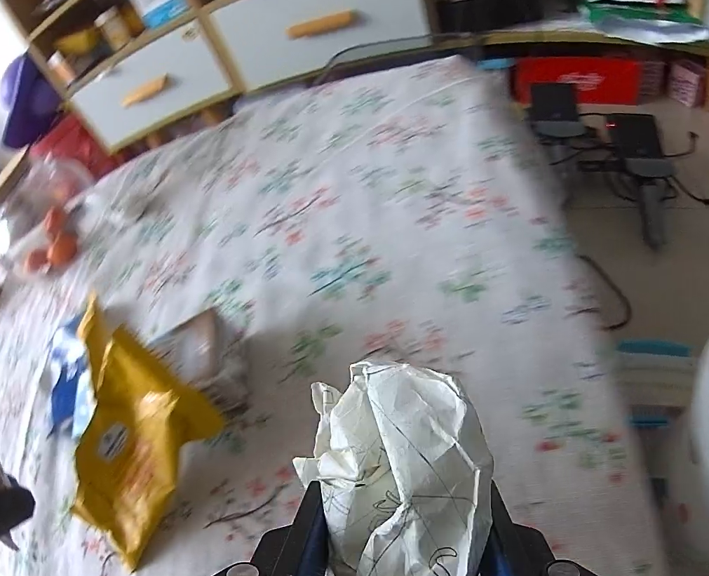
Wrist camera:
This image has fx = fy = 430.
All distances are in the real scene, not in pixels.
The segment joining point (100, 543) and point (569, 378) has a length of twenty-nine centimetres.
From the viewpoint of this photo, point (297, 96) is forty-three centimetres away.
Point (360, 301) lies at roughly twenty-five centimetres from the camera.
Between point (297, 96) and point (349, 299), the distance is twenty-nine centimetres.
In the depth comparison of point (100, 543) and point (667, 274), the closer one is point (100, 543).
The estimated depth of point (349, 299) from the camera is twenty-five centimetres.
